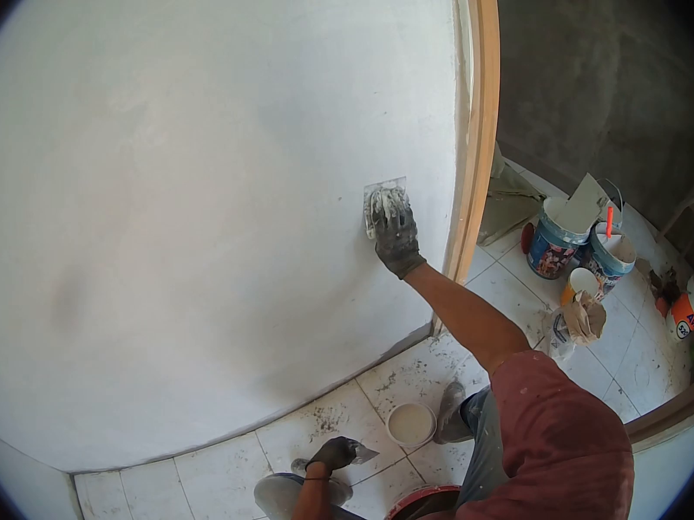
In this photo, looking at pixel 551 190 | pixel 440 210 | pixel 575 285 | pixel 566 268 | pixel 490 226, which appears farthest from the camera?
pixel 551 190

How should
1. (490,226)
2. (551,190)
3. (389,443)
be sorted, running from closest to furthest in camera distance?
(389,443) < (490,226) < (551,190)

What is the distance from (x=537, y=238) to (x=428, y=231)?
36.73 inches

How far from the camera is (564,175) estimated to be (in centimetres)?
181.5

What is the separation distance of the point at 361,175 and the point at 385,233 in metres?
0.12

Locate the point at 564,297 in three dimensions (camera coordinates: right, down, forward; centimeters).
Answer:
(106.5, 18.5, 97.6)

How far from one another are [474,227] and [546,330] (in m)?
0.79

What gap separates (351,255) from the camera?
56.6cm

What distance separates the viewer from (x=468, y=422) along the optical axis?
53.7 centimetres

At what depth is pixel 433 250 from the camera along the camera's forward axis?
71.0 centimetres

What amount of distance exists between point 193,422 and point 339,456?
48.3 centimetres

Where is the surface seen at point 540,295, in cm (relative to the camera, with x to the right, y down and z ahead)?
(101.8, 19.1, 113.1)

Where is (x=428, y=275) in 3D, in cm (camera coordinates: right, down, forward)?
(15.8, 3.1, 50.3)

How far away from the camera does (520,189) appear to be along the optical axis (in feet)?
5.50

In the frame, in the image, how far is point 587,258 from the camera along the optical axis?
100.4 cm

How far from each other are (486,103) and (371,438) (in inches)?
43.54

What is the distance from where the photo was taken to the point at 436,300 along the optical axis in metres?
0.47

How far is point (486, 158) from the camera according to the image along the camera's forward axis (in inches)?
20.73

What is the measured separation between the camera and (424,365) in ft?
3.35

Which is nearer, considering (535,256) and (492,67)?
(492,67)

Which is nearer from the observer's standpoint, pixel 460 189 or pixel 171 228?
pixel 171 228

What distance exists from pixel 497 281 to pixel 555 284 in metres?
0.40
